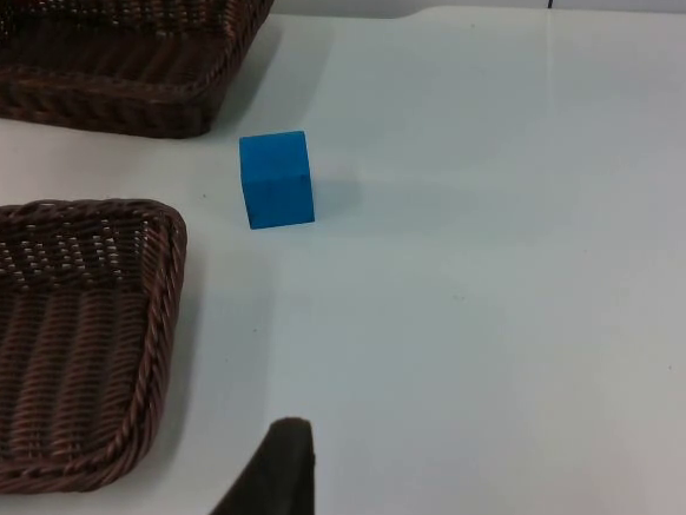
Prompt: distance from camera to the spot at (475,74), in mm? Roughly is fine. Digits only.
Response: 652

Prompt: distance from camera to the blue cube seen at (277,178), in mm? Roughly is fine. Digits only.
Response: 501

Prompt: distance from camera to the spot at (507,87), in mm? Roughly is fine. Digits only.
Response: 638

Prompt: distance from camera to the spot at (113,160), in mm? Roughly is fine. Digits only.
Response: 593

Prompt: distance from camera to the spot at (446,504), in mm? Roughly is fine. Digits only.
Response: 391

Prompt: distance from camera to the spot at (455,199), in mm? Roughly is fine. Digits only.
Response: 548

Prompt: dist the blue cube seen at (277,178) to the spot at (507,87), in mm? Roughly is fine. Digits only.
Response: 253

